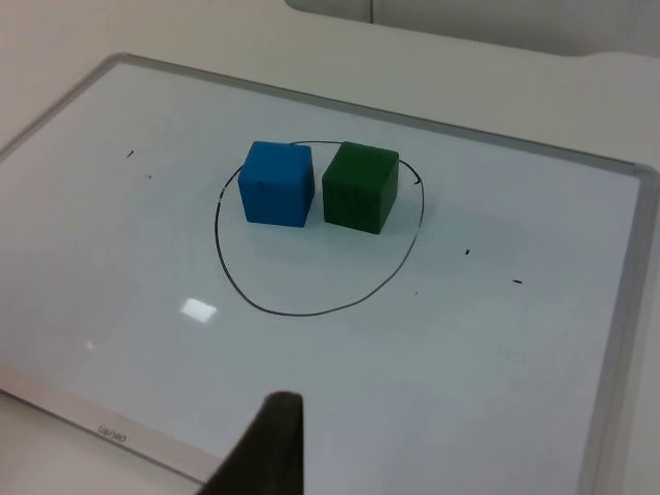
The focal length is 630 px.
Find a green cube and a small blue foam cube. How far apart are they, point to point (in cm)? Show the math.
Green cube: pixel (361, 179), depth: about 48.5 cm
Small blue foam cube: pixel (275, 177), depth: about 49.2 cm
Offset across the image: about 6.7 cm
Depth offset = 49.2 - 48.5 = 0.7 cm
Total distance = sqrt(offset across the image^2 + depth offset^2) = sqrt(6.7^2 + 0.7^2) = 6.7 cm
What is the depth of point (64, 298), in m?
0.489
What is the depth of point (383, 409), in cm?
41.1
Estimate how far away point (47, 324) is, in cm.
47.3
